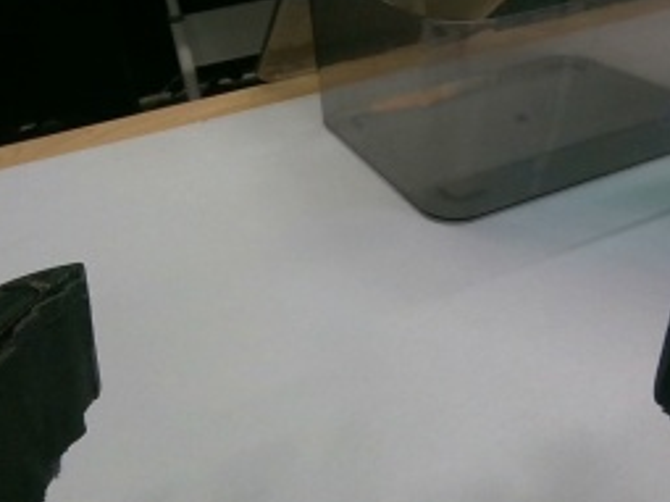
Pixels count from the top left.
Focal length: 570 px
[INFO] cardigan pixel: Not in view
